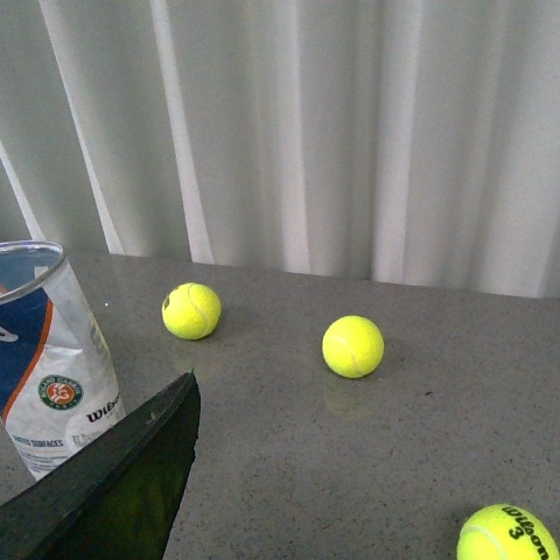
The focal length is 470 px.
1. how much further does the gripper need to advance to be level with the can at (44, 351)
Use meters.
0.154
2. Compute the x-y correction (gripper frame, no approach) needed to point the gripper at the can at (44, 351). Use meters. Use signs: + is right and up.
-0.200, -0.112
